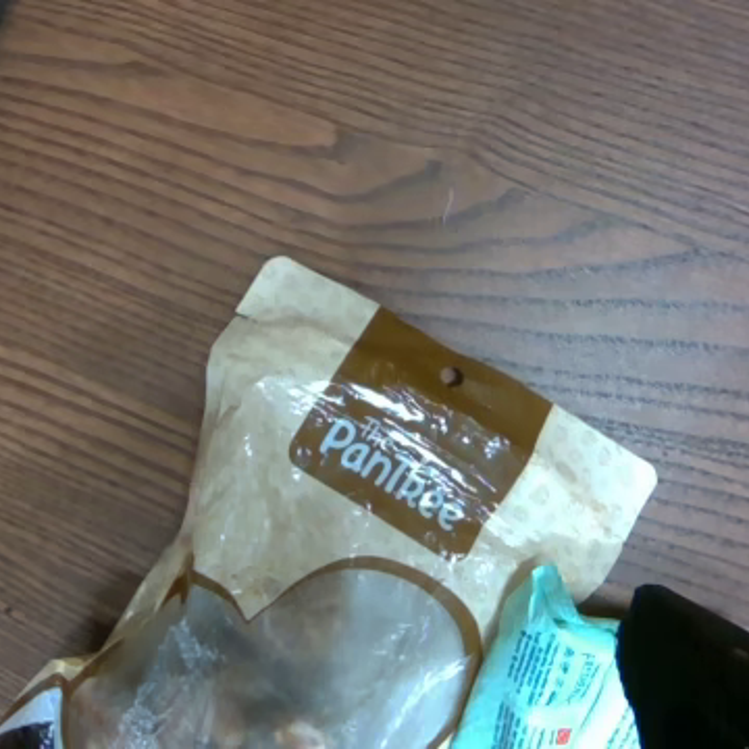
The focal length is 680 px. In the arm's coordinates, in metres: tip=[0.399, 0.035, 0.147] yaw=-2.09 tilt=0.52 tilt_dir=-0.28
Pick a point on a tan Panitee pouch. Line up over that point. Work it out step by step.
Tan Panitee pouch: at (400, 479)
Spot straight below the gripper: (342, 496)
Gap right in the picture ≈ 0.019 m
Gap up in the picture ≈ 0.005 m
Picture right, in the arm's axes = (cos(yaw), sin(yaw)) = (cos(-2.09), sin(-2.09)) = (-0.496, -0.868)
Picture up, in the arm's axes = (-sin(yaw), cos(yaw)) = (0.868, -0.496)
Move = gap right × picture right + gap up × picture up = 0.019 × (-0.496, -0.868) + 0.005 × (0.868, -0.496) = (-0.005, -0.019) m
Goal = tip + move = (0.399, 0.035) + (-0.005, -0.019) = (0.394, 0.016) m
Length of the move = √((-0.005)² + (-0.019)²) = 0.01965 m
Already lined up (within 0.02 m)? 0.01965 < 0.02, so yes
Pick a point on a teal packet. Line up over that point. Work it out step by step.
Teal packet: at (548, 700)
Spot straight below the gripper: (342, 496)
Gap right in the picture ≈ 0.064 m
Gap up in the picture ≈ -0.060 m
Picture right, in the arm's axes = (cos(yaw), sin(yaw)) = (cos(-2.09), sin(-2.09)) = (-0.496, -0.868)
Picture up, in the arm's axes = (-sin(yaw), cos(yaw)) = (0.868, -0.496)
Move = gap right × picture right + gap up × picture up = 0.064 × (-0.496, -0.868) + (-0.060) × (0.868, -0.496) = (-0.084, -0.026) m
Goal = tip + move = (0.399, 0.035) + (-0.084, -0.026) = (0.315, 0.009) m
Length of the move = √((-0.084)² + (-0.026)²) = 0.088 m
Already lined up (within 0.02 m)? 0.088 ≥ 0.02, so no
